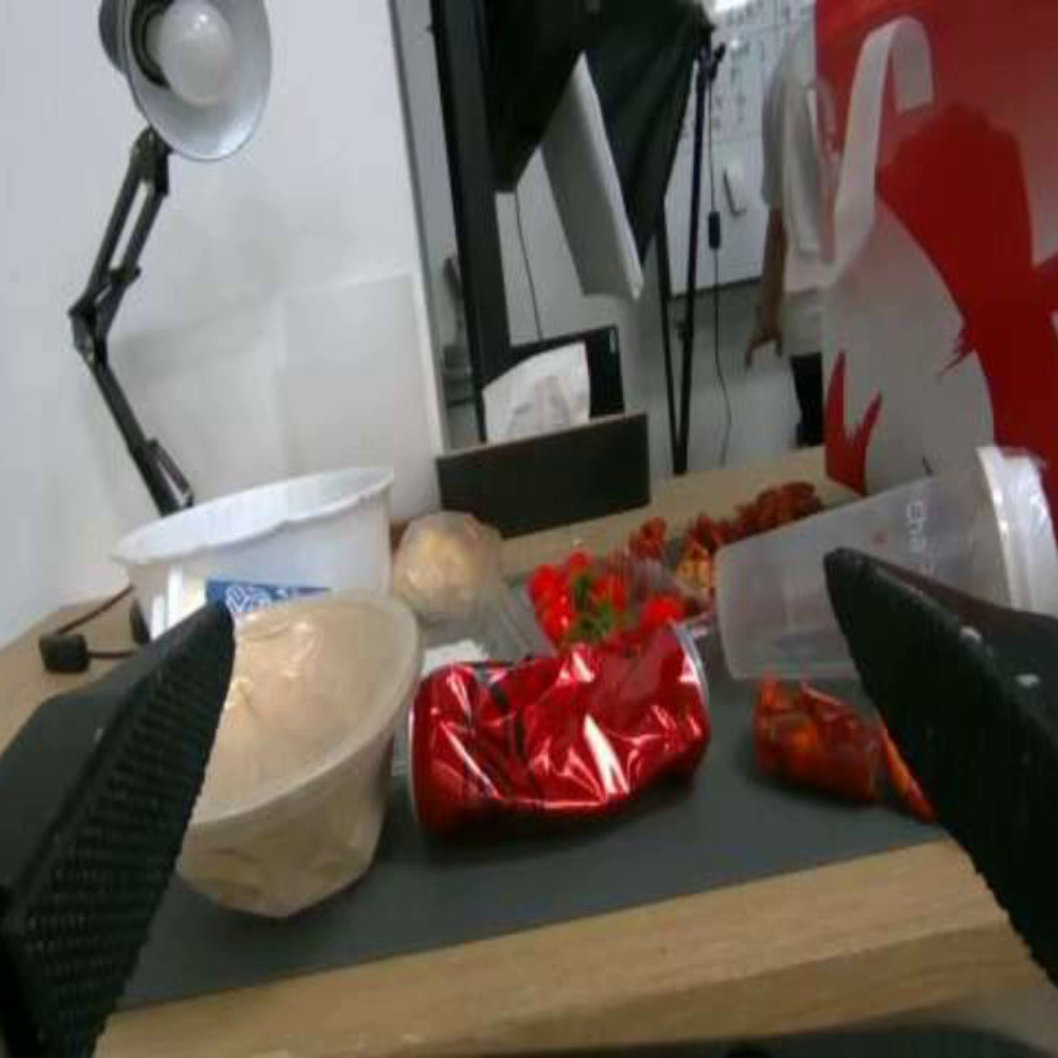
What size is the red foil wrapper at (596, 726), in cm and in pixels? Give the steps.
True span ≈ 12.7 cm
Edges: (412, 761), (705, 707)
Span in pixels = √((705 − 412)² + (761 − 707)²) = 298 px
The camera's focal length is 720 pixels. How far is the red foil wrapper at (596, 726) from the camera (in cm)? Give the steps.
Depth = focal length × true span ÷ span in pixels = 720 × 12.7 ÷ 298 = 30.7 cm
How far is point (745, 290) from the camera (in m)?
2.655
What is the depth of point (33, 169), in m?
0.815
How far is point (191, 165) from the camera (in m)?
0.815
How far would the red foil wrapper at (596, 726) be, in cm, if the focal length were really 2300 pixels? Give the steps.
Depth = focal length × true span ÷ span in pixels = 2300 × 12.7 ÷ 298 = 98.0 cm
